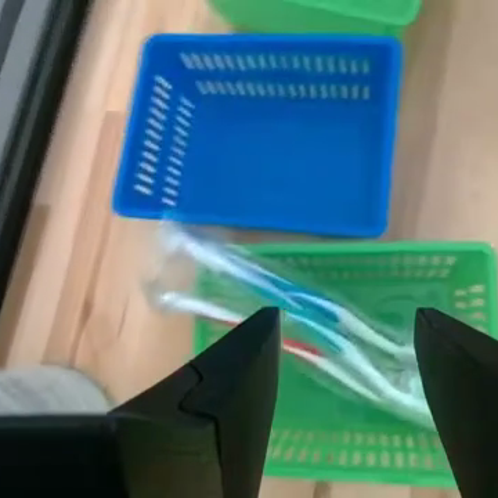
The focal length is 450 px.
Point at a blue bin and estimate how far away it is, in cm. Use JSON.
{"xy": [257, 151], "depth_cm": 30.2}
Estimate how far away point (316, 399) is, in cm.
26.8
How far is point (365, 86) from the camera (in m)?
0.28
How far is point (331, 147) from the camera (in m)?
0.29
